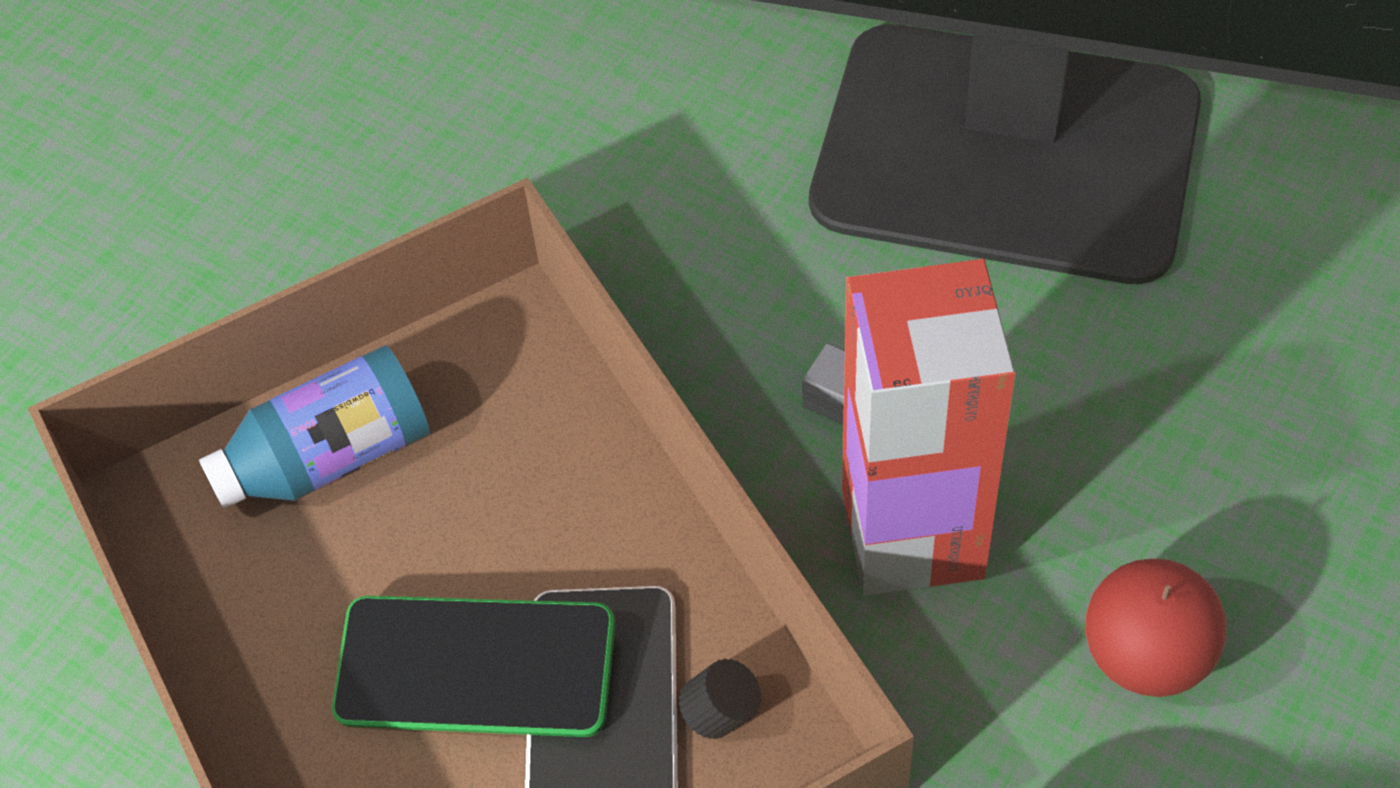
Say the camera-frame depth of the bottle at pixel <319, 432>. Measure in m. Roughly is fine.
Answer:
1.06
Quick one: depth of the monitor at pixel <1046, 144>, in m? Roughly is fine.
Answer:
1.21
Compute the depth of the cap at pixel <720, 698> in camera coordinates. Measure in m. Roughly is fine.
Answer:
0.98
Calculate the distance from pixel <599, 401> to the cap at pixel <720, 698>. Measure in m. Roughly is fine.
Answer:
0.22
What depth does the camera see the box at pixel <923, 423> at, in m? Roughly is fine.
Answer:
0.92
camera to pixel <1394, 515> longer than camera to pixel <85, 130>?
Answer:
no
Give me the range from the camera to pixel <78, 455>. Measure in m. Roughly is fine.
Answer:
1.10
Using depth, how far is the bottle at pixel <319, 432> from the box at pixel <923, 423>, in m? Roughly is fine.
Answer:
0.34
